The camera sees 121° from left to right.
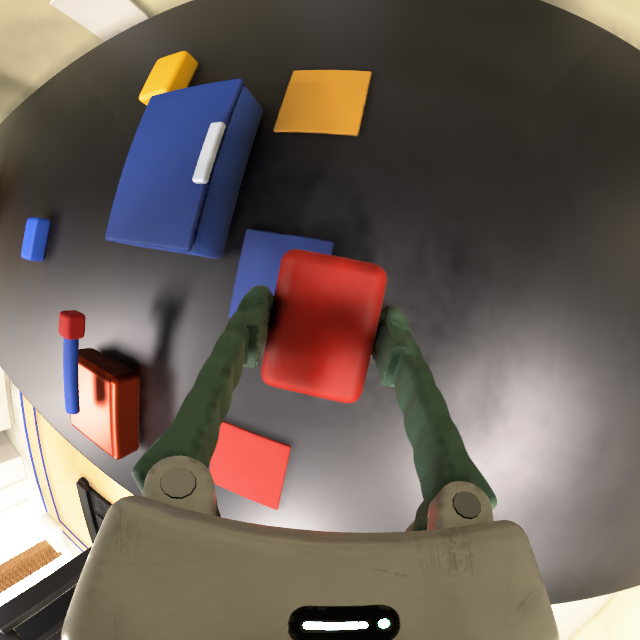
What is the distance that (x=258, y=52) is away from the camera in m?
0.28

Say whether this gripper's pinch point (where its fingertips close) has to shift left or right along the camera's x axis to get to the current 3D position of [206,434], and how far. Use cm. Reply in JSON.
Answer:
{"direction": "left", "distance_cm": 3.7}

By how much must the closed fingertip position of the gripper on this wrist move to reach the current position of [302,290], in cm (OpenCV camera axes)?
(-1.1, -1.7, -1.8)

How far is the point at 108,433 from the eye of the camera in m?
0.29

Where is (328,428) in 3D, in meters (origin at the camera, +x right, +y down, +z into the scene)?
(0.008, 0.103, 0.275)

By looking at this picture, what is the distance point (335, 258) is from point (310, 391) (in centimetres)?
7.4

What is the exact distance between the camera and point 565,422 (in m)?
0.22

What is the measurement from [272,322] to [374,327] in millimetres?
55

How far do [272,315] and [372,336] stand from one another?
0.06 metres

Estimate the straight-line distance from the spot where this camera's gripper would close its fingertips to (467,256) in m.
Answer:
0.15

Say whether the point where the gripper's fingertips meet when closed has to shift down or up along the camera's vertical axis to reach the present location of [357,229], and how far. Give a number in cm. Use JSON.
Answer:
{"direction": "up", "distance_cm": 8.2}

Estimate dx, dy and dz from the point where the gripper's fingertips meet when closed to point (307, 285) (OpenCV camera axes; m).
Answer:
(-0.009, -0.020, -0.018)

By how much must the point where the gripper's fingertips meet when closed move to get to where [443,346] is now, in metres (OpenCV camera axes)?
(0.105, 0.022, 0.070)

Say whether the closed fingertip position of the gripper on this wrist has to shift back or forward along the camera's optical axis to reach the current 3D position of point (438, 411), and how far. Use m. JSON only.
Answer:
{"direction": "back", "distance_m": 0.071}

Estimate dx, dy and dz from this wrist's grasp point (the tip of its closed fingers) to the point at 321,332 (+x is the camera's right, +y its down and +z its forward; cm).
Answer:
(-0.1, 0.5, -1.7)

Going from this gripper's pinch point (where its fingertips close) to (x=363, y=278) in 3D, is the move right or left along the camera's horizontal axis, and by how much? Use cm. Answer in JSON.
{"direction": "right", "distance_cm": 2.1}

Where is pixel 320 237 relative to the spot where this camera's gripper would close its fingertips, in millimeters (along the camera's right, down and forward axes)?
(-2, -76, 91)

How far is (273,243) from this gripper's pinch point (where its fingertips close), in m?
0.13

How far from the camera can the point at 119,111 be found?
1.105 feet

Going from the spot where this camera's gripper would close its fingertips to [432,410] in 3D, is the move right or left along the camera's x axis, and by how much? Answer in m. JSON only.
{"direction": "right", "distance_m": 0.041}
